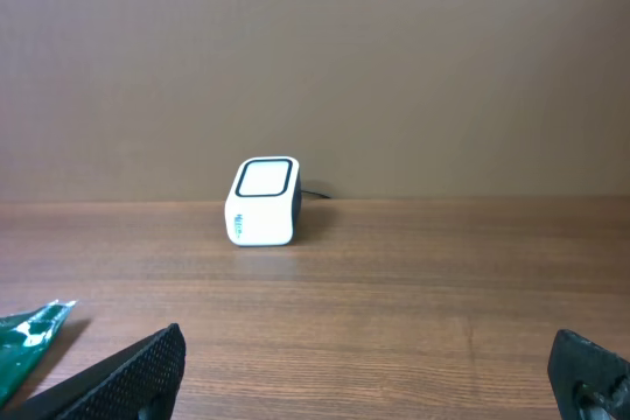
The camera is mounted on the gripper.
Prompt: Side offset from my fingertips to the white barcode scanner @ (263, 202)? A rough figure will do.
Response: 14 cm left

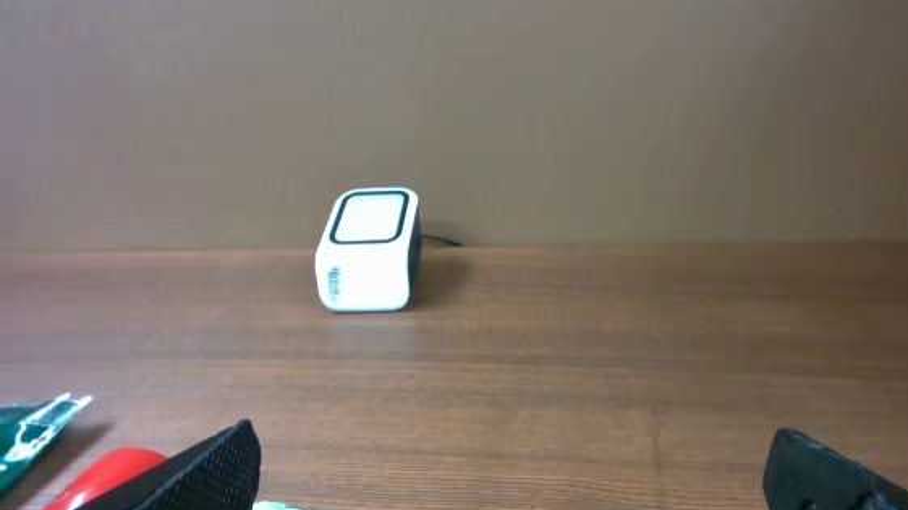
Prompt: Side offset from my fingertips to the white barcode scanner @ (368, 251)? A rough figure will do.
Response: 14 cm left

